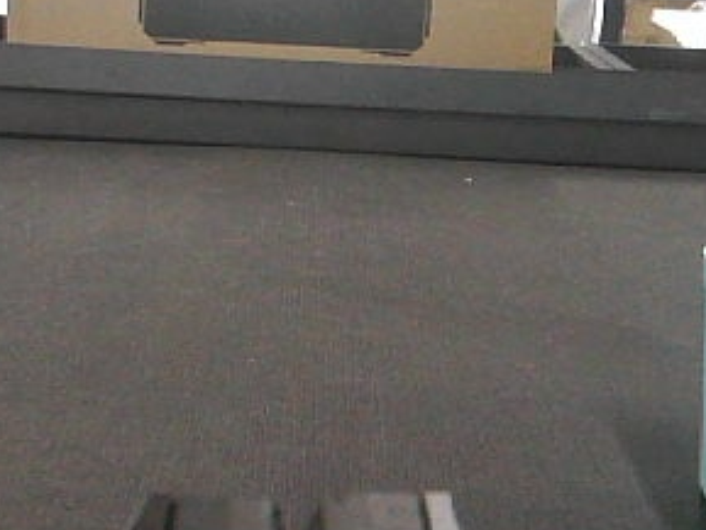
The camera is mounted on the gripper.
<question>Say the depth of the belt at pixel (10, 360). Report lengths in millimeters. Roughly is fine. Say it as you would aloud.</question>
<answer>five hundred sixty-four millimetres</answer>
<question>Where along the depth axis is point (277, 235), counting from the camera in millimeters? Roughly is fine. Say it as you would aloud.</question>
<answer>seven hundred seventy-eight millimetres</answer>
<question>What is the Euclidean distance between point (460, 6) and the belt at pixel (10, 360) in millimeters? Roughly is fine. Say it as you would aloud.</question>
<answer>five hundred sixty-eight millimetres</answer>
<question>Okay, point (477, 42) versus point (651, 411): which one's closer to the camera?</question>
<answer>point (651, 411)</answer>
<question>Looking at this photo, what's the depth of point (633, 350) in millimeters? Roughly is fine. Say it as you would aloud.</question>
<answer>six hundred forty-one millimetres</answer>
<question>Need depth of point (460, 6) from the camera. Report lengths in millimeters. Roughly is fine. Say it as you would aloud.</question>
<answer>one thousand four millimetres</answer>
